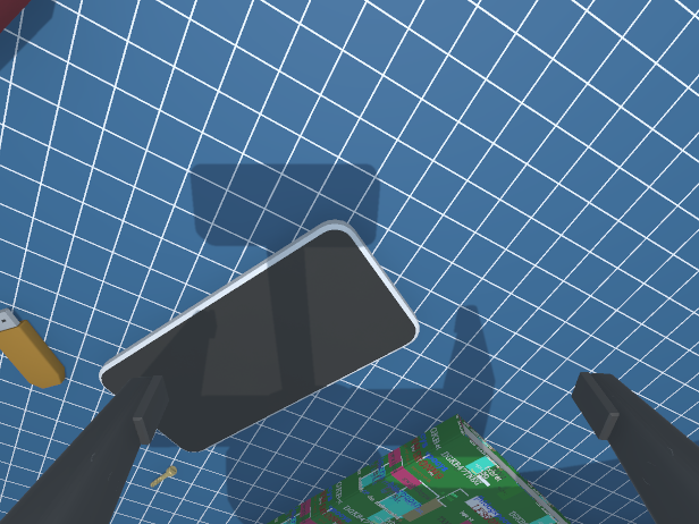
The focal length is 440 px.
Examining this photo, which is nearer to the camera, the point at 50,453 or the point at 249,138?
the point at 249,138

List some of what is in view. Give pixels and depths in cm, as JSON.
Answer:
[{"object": "plug", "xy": [25, 348], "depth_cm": 21.1}, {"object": "phone", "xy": [270, 337], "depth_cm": 21.1}, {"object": "bolt", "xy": [168, 473], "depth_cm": 25.9}]

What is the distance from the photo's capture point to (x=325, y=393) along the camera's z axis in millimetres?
239

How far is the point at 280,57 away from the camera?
0.16m

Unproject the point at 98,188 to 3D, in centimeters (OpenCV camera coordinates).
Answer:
(-10.7, -3.1, 18.4)

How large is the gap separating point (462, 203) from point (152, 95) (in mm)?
133

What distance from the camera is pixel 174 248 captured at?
197 millimetres

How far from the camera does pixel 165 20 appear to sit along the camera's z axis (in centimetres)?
15.7

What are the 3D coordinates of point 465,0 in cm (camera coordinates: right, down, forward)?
(4.1, -9.2, 15.7)

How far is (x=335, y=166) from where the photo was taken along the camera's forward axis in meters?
0.18

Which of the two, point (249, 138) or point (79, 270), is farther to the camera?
point (79, 270)

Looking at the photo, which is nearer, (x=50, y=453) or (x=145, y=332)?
(x=145, y=332)

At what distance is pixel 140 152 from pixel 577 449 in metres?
0.29

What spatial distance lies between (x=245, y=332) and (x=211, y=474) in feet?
0.40

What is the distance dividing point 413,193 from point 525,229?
5.4cm

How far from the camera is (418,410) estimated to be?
0.25 meters

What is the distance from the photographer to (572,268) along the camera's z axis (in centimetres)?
20.8

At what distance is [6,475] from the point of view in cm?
26.4
